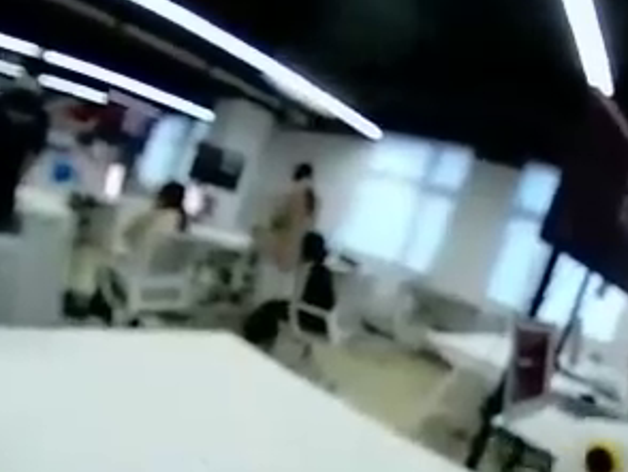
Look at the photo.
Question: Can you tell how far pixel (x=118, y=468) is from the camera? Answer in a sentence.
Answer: Pixel (x=118, y=468) has a depth from the camera of 55.3 cm.

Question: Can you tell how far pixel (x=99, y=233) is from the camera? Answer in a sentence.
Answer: Pixel (x=99, y=233) has a depth from the camera of 313.4 cm.

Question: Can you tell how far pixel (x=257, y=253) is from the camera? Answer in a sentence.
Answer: Pixel (x=257, y=253) has a depth from the camera of 378.5 cm.

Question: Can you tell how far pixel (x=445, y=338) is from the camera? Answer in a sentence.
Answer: Pixel (x=445, y=338) has a depth from the camera of 235.6 cm.

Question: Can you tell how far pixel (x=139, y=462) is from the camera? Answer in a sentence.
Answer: Pixel (x=139, y=462) has a depth from the camera of 58.8 cm.

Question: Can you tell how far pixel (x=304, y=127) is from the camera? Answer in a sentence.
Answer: Pixel (x=304, y=127) has a depth from the camera of 610.9 cm.

